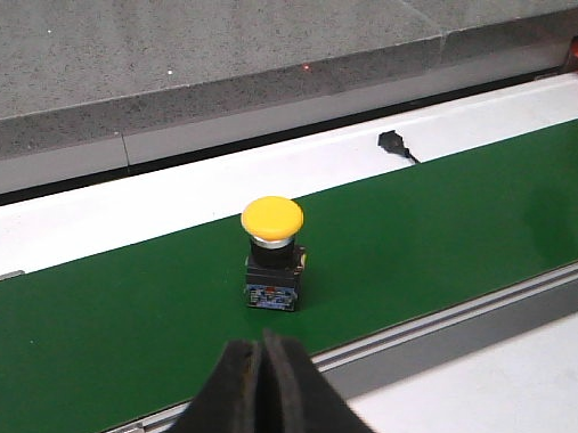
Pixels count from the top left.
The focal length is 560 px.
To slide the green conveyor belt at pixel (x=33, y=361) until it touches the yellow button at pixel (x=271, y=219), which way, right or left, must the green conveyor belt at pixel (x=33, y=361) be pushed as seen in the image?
Right
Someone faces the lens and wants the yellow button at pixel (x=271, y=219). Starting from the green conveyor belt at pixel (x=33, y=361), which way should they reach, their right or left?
Left
